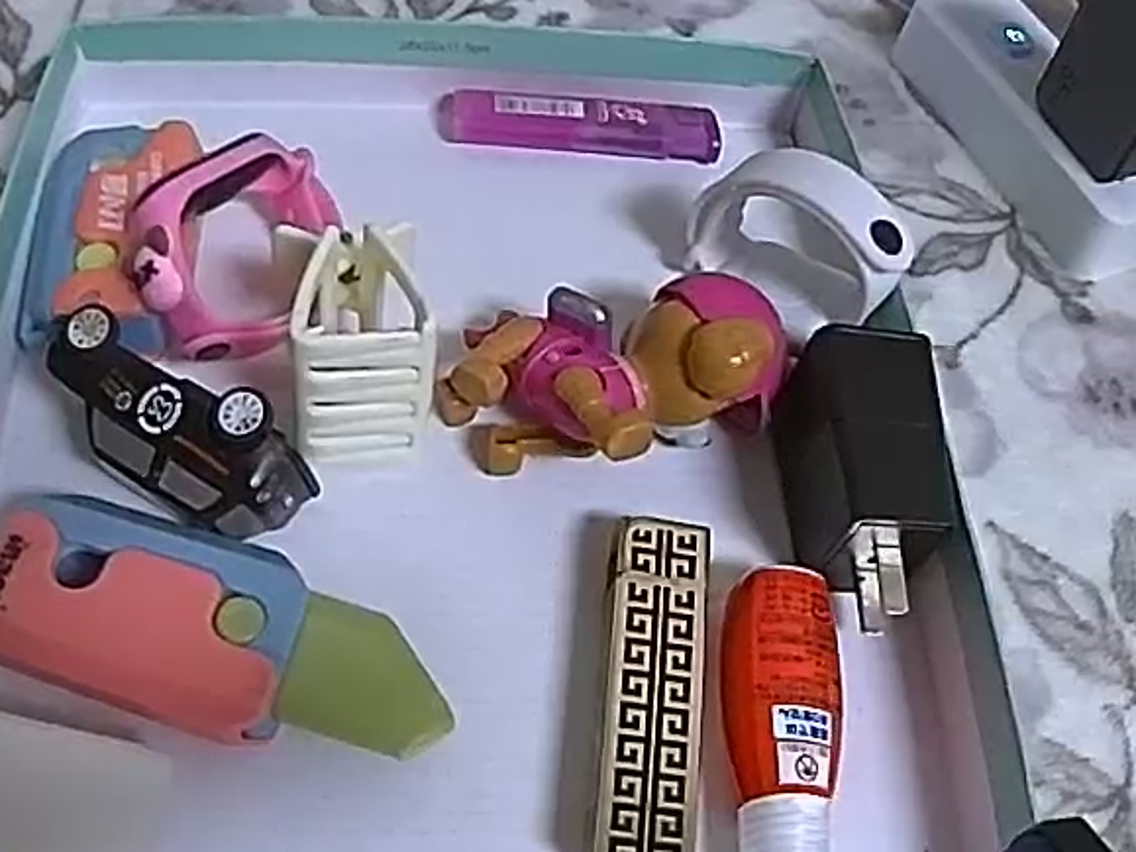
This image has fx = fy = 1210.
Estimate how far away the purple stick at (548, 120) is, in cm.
36.1
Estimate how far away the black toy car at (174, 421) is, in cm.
25.8
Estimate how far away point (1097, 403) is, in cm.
32.4
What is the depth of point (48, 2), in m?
0.38
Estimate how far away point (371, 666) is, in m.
0.25
